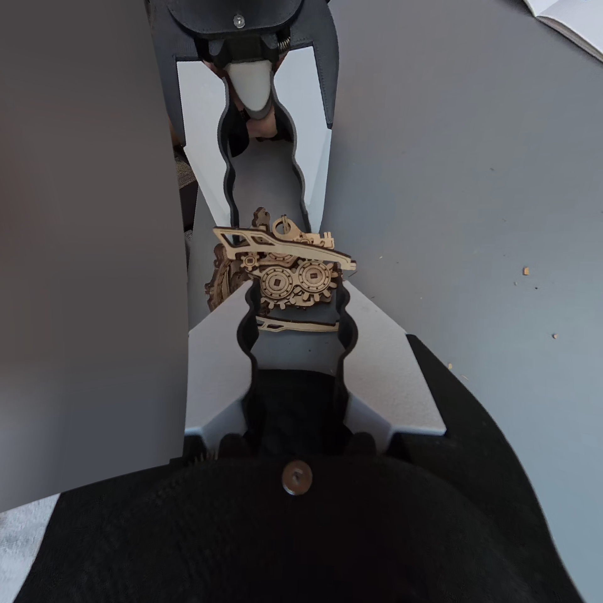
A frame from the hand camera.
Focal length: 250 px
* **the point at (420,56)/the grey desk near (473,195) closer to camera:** grey desk near (473,195)
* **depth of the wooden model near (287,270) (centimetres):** 14.5
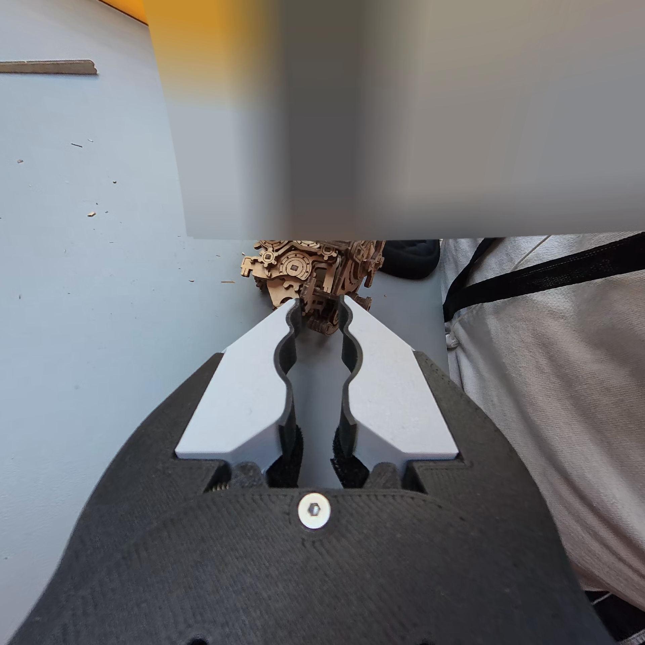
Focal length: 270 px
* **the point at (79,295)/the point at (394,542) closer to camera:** point at (394,542)
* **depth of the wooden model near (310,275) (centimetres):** 15.1
